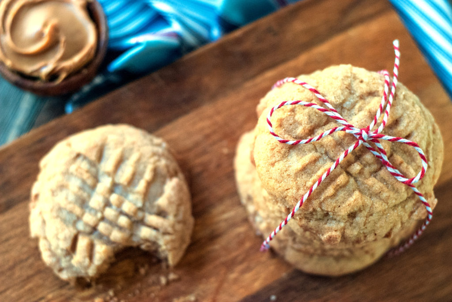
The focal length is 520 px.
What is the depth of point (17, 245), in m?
0.249
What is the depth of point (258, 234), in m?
0.249
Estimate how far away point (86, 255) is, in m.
0.225
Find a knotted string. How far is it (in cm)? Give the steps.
Location: (361, 139)
Edge pixels: (293, 77), (428, 222)
Span in pixels = sqrt((428 - 293)**2 + (222 - 77)**2) = 198 px
True span ~ 7.0 cm
Distance from the camera = focal length * true span / span in pixels = 520 * 7.0 / 198 = 18.4 cm
